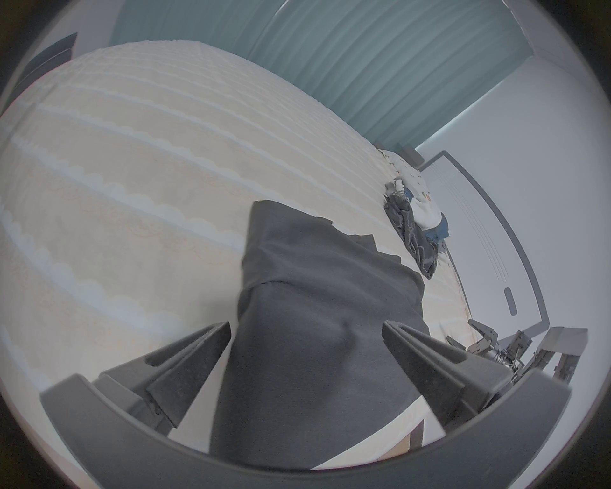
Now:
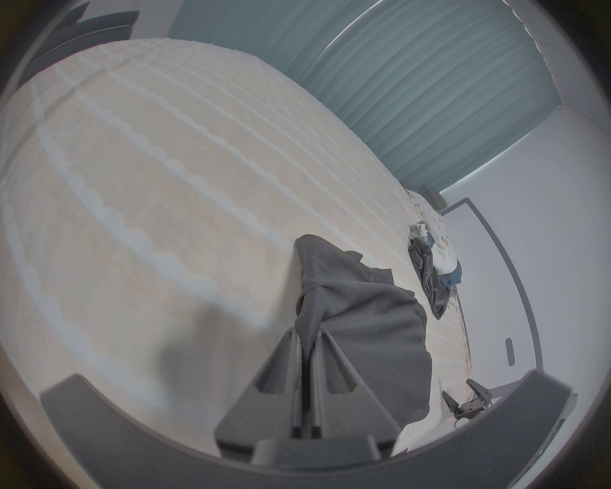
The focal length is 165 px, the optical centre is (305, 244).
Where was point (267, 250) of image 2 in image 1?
[170, 235]
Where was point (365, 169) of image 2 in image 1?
[326, 130]
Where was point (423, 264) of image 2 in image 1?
[403, 221]
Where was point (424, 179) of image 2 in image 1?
[397, 137]
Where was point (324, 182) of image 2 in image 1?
[262, 145]
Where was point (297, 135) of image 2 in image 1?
[231, 103]
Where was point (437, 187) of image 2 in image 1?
[411, 144]
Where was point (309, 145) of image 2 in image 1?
[247, 111]
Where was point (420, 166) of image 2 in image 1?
[391, 125]
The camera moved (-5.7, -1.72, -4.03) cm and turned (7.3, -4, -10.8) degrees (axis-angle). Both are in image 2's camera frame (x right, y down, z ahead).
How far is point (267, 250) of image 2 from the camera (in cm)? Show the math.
Same point in image 1: (170, 235)
Lens distortion: too large to triangulate
Estimated depth ≈ 15.1 cm
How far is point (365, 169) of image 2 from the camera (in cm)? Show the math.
Same point in image 1: (326, 130)
Lens distortion: too large to triangulate
Estimated depth ≈ 57.6 cm
